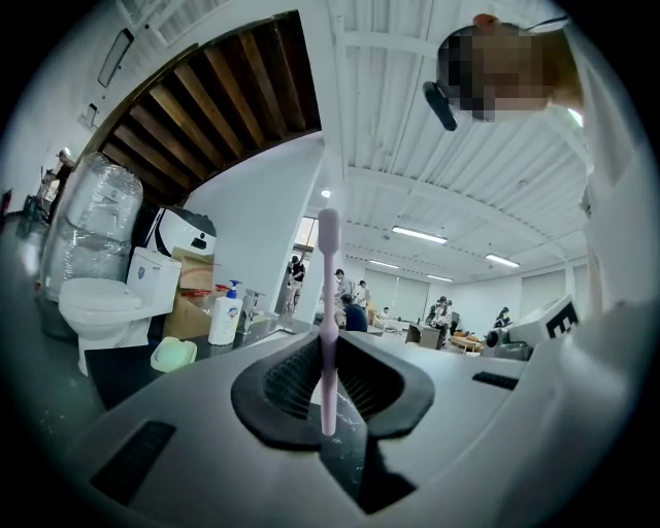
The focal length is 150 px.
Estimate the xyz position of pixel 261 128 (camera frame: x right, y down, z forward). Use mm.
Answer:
(-740, -1461, 1309)

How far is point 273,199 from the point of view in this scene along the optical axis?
4.735 ft

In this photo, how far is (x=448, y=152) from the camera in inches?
53.84

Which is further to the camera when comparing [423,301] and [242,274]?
[423,301]

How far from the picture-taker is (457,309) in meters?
4.397

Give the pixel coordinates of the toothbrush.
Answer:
(327, 309)

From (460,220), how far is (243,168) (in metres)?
3.687

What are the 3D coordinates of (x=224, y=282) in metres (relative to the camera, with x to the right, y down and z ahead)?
(-0.962, 0.187, 1.266)

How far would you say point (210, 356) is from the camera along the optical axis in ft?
1.011

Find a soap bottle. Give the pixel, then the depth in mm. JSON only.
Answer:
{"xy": [224, 314], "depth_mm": 400}

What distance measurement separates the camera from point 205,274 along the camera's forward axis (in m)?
0.999

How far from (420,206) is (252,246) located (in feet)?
9.237

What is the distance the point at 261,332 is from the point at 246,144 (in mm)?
1944

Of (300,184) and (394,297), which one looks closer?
(300,184)

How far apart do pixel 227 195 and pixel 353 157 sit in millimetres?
1712

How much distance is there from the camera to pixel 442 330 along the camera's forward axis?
118.46 inches

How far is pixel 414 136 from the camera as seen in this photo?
1.359 meters

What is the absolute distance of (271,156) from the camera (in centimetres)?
158.1

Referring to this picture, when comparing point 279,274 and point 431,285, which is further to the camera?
point 431,285
